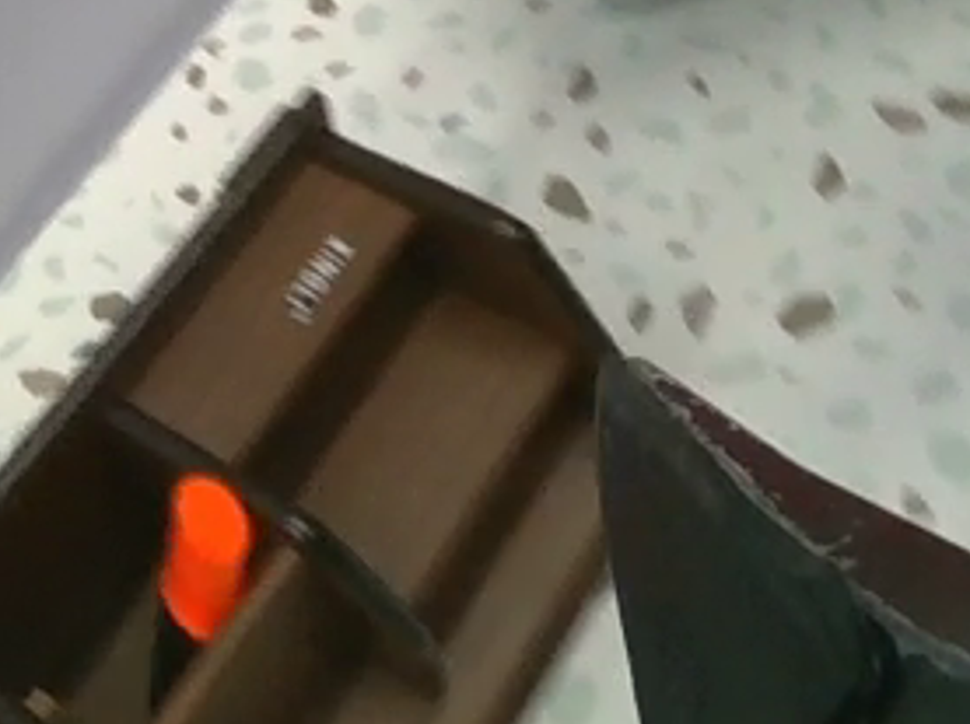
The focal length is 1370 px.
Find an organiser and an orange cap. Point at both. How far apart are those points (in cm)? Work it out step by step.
Organiser: at (369, 351), depth ≈ 40.0 cm
Orange cap: at (204, 561), depth ≈ 33.3 cm
Offset across the image ≈ 5.9 cm
Depth offset = 40.0 - 33.3 = 6.7 cm
Distance = √(offset across the image² + depth offset²) = √(5.9² + 6.7²) = 8.9 cm
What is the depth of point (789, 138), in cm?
53.7
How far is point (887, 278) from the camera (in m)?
0.492
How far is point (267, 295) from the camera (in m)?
0.385
